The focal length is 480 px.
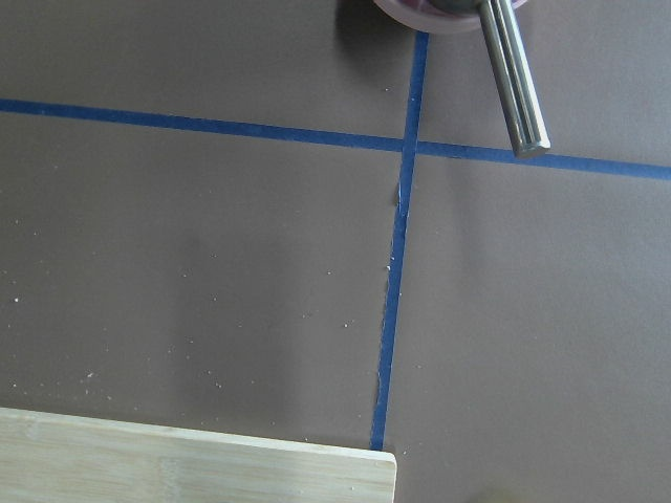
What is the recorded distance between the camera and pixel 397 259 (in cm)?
38.1

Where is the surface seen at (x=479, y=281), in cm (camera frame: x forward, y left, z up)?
(38.0, -11.2, -2.5)

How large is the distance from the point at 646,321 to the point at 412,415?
198 mm

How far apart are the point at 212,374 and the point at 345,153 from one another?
0.20m

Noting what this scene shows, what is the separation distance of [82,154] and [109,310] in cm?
12.6

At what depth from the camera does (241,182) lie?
38.2cm

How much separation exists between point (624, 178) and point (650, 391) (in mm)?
169

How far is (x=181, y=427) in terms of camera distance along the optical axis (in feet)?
1.27

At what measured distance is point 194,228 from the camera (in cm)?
38.3

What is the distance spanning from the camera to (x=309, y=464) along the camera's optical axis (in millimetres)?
371

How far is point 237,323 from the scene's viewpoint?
1.260 feet

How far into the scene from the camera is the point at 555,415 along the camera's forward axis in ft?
1.25

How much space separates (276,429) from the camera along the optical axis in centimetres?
38.5

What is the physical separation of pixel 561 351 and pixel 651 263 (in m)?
0.10

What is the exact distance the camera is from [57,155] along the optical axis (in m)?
0.38

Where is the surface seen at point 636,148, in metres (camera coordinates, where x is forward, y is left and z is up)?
(0.376, -0.234, 0.079)

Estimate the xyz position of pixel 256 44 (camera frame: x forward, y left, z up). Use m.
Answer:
(0.379, 0.063, 0.161)

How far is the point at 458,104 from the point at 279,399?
0.27 metres
